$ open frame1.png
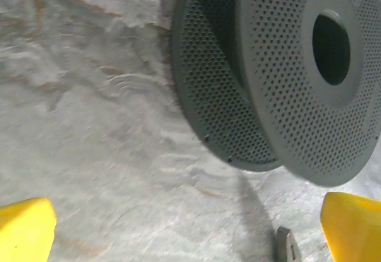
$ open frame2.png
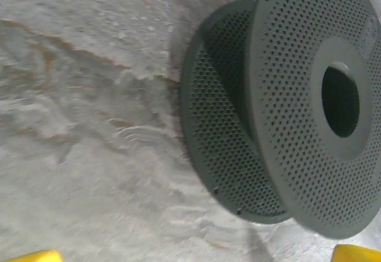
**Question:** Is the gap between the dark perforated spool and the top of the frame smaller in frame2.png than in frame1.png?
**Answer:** No

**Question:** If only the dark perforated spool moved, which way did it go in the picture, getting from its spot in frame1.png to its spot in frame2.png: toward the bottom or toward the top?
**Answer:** Toward the bottom

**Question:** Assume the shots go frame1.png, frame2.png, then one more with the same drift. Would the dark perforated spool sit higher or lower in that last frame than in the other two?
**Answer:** Lower

